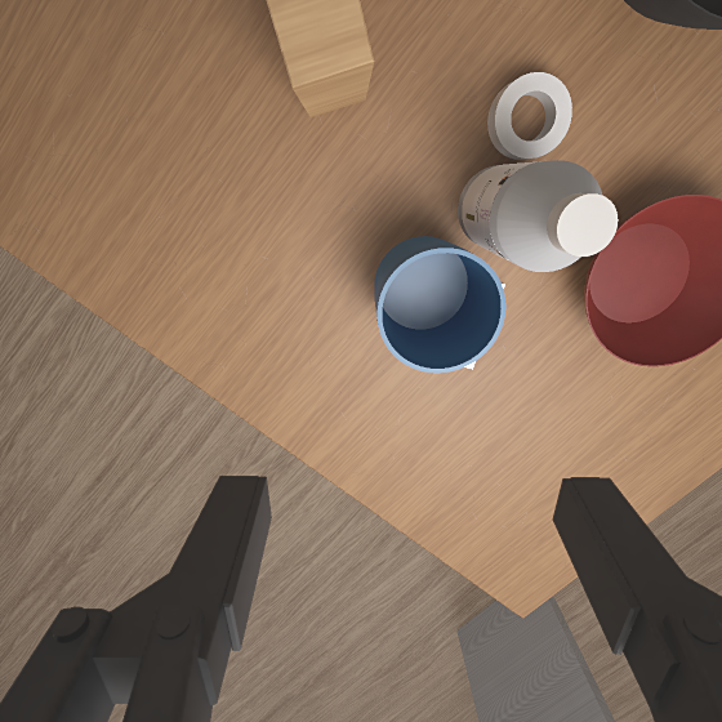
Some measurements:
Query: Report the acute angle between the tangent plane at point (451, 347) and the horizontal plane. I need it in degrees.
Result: 89 deg
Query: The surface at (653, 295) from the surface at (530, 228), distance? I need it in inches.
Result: 8.2 inches
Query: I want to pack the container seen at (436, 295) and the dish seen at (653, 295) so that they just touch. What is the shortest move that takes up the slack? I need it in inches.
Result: 2.9 inches
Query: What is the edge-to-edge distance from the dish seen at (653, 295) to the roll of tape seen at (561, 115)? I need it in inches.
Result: 2.9 inches
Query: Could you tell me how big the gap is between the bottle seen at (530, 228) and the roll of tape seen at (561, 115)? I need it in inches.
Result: 0.2 inches
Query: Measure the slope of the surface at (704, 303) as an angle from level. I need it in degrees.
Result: 61 deg
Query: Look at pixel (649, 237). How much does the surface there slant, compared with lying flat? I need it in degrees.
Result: 0 deg
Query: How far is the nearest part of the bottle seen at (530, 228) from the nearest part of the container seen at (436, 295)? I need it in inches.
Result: 0.4 inches
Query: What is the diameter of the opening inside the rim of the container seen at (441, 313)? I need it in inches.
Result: 3.1 inches
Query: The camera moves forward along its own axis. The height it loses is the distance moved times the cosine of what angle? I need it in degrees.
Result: 21 deg
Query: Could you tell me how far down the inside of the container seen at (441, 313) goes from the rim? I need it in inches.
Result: 3.3 inches
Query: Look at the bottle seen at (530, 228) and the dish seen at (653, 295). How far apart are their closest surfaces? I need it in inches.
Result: 1.5 inches
